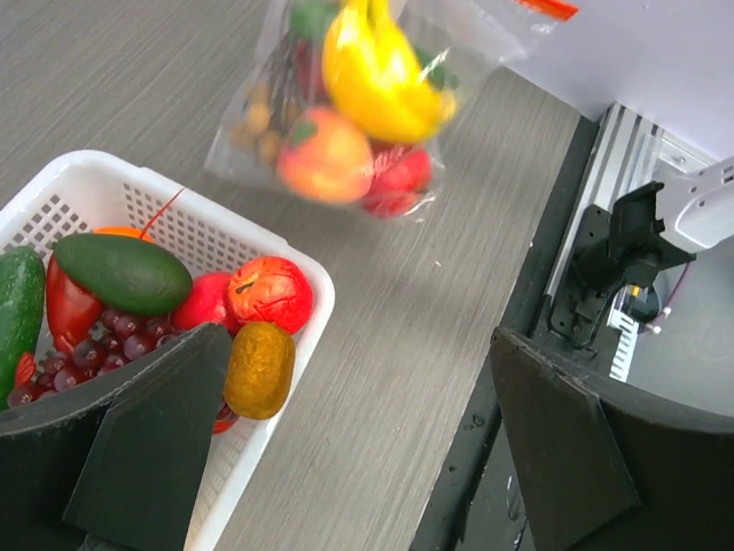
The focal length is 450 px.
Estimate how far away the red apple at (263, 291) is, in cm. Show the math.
Real size ≈ 6.9 cm
Edges: (228, 284), (314, 301)
Size in pixels = √((314 − 228)² + (301 − 284)²) = 88 px
Depth = focal length × real size ÷ size in pixels = 450 × 6.9 ÷ 88 = 35.3 cm
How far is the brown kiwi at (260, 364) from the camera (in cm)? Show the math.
Real size ≈ 6.5 cm
Edges: (251, 417), (269, 323)
Size in pixels = √((269 − 251)² + (417 − 323)²) = 96 px
Depth = focal length × real size ÷ size in pixels = 450 × 6.5 ÷ 96 = 30.5 cm
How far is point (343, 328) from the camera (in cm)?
48.3
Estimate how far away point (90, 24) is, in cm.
54.2
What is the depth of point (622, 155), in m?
0.665
